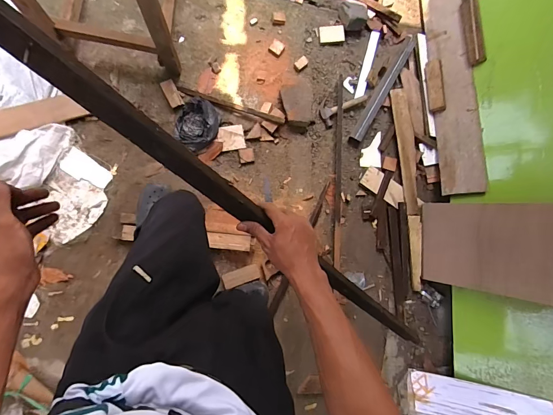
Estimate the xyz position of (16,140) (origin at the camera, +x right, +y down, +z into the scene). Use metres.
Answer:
(-0.986, -0.255, 1.262)

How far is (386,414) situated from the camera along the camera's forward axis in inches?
14.35

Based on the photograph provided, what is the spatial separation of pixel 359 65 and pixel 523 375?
140.6 cm

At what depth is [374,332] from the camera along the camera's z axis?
1428 millimetres

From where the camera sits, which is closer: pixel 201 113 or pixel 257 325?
pixel 257 325

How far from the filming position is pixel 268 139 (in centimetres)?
144.3

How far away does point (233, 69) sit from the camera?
143.8 cm

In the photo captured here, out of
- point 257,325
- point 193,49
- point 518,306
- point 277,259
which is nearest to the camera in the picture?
point 277,259

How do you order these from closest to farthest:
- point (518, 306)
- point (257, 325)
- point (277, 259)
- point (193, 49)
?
point (277, 259) → point (257, 325) → point (518, 306) → point (193, 49)

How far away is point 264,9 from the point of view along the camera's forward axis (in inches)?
58.84

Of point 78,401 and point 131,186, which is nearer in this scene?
point 78,401

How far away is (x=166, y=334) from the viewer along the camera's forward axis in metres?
0.432

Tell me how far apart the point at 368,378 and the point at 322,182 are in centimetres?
110.3

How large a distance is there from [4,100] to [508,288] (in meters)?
2.043

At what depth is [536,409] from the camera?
1.179 metres

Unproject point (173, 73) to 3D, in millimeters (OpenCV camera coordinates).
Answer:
(-432, -563, 1392)

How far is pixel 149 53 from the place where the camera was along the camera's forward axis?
4.533ft

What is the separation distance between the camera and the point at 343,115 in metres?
1.458

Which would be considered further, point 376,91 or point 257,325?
point 376,91

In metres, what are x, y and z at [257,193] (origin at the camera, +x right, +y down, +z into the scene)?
(-0.080, -0.060, 1.418)

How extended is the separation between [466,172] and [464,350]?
0.726 m

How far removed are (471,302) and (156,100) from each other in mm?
1529

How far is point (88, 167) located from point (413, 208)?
136.0 centimetres
